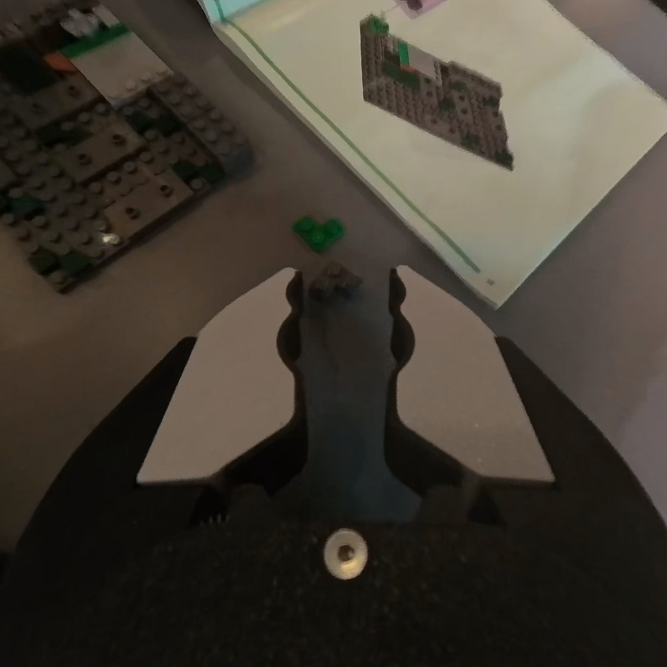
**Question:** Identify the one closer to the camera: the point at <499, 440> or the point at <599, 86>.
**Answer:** the point at <499, 440>

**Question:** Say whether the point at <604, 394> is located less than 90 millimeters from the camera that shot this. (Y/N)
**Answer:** N

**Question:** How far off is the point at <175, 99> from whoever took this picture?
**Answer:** 152 millimeters

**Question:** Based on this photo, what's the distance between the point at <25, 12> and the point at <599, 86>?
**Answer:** 306 millimeters

